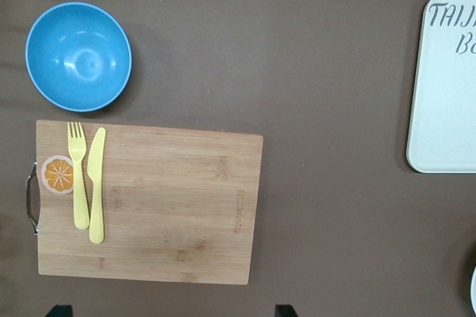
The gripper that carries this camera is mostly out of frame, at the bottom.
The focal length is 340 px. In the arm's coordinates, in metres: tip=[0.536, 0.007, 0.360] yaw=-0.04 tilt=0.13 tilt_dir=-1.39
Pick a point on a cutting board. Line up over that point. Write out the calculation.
Cutting board: pixel (180, 187)
Going straight down, the gripper lands at: (182, 175)
Offset right in the picture ≈ -0.002 m
Offset up in the picture ≈ -0.018 m
Picture right, in the arm's axes = (cos(yaw), sin(yaw)) = (cos(-0.04), sin(-0.04)) = (0.999, -0.040)
Picture up, in the arm's axes = (-sin(yaw), cos(yaw)) = (0.040, 0.999)
Move = offset right × picture right + offset up × picture up = -0.002 × (0.999, -0.040) + (-0.018) × (0.040, 0.999) = (-0.003, -0.018) m
Goal = tip + move = (0.536, 0.007) + (-0.003, -0.018) = (0.533, -0.011) m
Length of the move = √((-0.003)² + (-0.018)²) = 0.018 m
Already lined up (within 0.02 m)? 0.018 < 0.02, so yes
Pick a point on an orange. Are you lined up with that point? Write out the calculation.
Orange: pixel (56, 174)
Going straight down, the gripper lands at: (182, 175)
Offset right in the picture ≈ -0.181 m
Offset up in the picture ≈ 0.008 m
Picture right, in the arm's axes = (cos(yaw), sin(yaw)) = (cos(-0.04), sin(-0.04)) = (0.999, -0.040)
Picture up, in the arm's axes = (-sin(yaw), cos(yaw)) = (0.040, 0.999)
Move = offset right × picture right + offset up × picture up = -0.181 × (0.999, -0.040) + 0.008 × (0.040, 0.999) = (-0.180, 0.015) m
Goal = tip + move = (0.536, 0.007) + (-0.180, 0.015) = (0.356, 0.022) m
Length of the move = √((-0.180)² + 0.015²) = 0.181 m
Lined up (within 0.02 m)? 0.181 ≥ 0.02, so no
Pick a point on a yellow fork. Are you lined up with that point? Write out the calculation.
Yellow fork: pixel (76, 137)
Going straight down, the gripper lands at: (182, 175)
Offset right in the picture ≈ -0.149 m
Offset up in the picture ≈ 0.060 m
Picture right, in the arm's axes = (cos(yaw), sin(yaw)) = (cos(-0.04), sin(-0.04)) = (0.999, -0.040)
Picture up, in the arm's axes = (-sin(yaw), cos(yaw)) = (0.040, 0.999)
Move = offset right × picture right + offset up × picture up = -0.149 × (0.999, -0.040) + 0.060 × (0.040, 0.999) = (-0.146, 0.066) m
Goal = tip + move = (0.536, 0.007) + (-0.146, 0.066) = (0.390, 0.073) m
Length of the move = √((-0.146)² + 0.066²) = 0.160 m
Lined up (within 0.02 m)? 0.160 ≥ 0.02, so no
